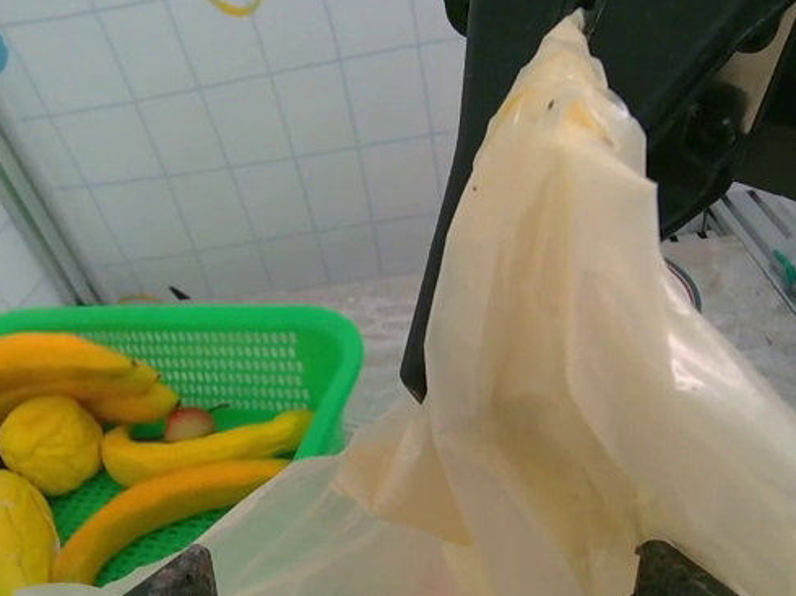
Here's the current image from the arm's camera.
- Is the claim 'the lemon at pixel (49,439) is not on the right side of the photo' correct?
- Yes.
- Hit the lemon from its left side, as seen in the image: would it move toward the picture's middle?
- Yes.
